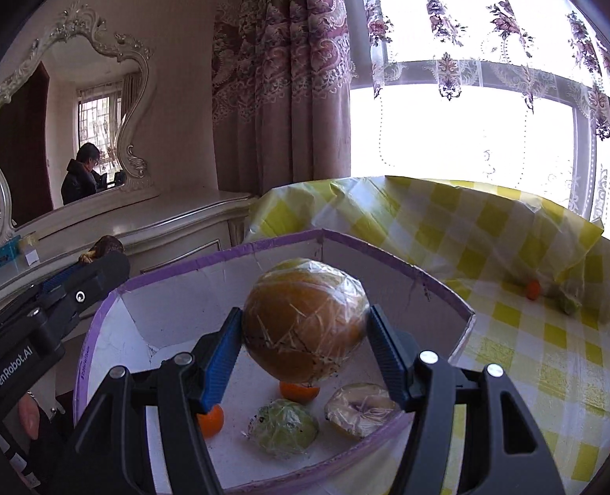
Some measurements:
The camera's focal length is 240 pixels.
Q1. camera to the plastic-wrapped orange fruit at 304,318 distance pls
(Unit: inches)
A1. Approx. 3.7in

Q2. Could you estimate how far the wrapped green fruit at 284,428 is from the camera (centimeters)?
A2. Approx. 16.4cm

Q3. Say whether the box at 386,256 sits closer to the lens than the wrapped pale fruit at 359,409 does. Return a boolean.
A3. False

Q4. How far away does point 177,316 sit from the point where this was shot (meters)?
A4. Approx. 0.287m

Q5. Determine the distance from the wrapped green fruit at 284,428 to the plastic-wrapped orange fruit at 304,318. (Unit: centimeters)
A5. Approx. 14.4cm

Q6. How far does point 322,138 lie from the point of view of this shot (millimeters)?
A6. Approx. 486mm

